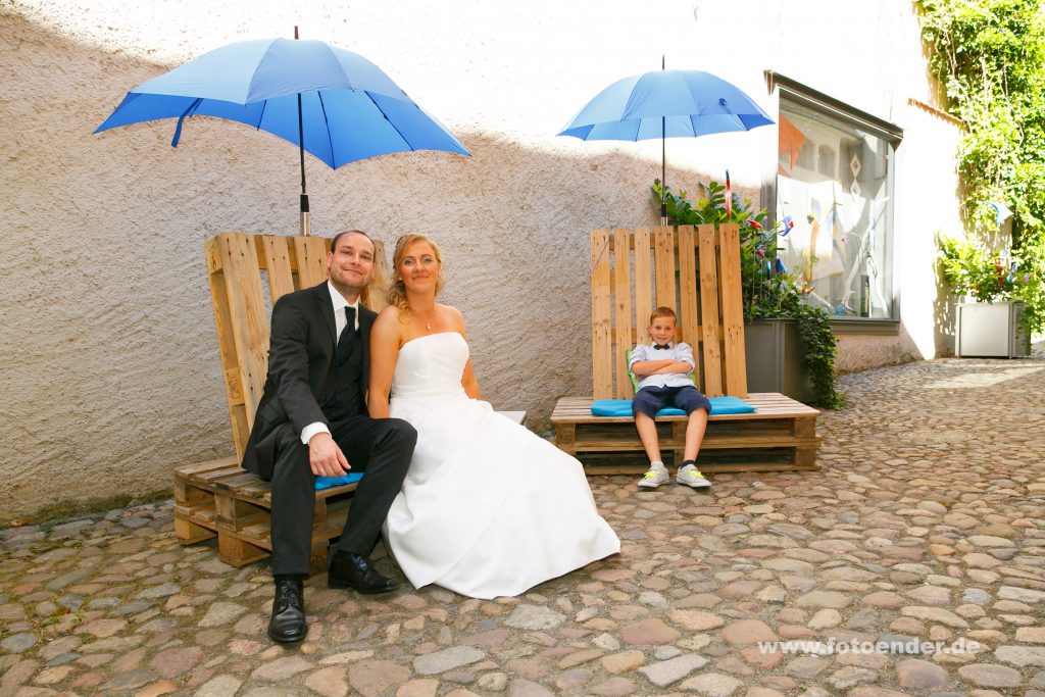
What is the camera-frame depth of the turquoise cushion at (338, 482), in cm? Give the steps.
Edges: (315, 484), (362, 477)
Physical size across the line of sight ~ 19.5 cm
Size in the image = sqrt((362 - 315)**2 + (484 - 477)**2) = 48 px
Focal length ~ 730 px
Depth = focal length * physical size / size in the image = 730 * 19.5 / 48 = 296.6 cm
